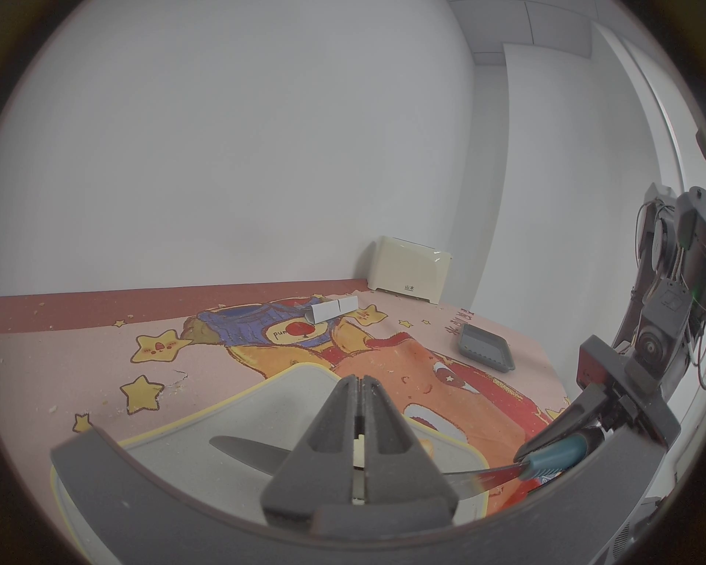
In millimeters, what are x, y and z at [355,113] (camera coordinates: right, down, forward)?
(6, -445, 403)

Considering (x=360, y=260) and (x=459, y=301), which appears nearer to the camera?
(x=360, y=260)

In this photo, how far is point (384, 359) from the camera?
234mm

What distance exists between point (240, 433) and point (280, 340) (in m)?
0.129

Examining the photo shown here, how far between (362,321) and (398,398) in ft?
0.540

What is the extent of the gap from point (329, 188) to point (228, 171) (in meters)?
0.237

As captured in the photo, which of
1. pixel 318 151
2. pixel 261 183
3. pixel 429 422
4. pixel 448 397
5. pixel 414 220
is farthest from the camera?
pixel 414 220

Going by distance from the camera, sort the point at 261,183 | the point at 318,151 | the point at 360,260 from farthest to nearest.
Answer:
the point at 360,260, the point at 318,151, the point at 261,183

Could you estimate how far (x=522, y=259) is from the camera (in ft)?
2.958

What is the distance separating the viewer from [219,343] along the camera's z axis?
18.0 cm

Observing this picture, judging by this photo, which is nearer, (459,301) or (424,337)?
(424,337)

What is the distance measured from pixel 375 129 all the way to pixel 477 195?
111.2 centimetres

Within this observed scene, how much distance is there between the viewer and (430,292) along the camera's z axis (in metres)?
0.548

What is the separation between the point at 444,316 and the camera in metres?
0.468

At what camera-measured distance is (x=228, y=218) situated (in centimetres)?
29.8

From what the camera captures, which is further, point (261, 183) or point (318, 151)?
point (318, 151)

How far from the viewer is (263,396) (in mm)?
135

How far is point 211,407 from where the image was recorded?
10.8 centimetres

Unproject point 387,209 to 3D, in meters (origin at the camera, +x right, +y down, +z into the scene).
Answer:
(0.118, -0.256, 0.637)

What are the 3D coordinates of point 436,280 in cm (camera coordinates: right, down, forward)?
(24.7, -0.6, 54.0)

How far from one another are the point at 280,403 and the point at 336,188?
462mm

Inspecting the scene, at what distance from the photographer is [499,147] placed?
39.58 inches

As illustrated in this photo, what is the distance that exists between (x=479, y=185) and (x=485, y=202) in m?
0.142
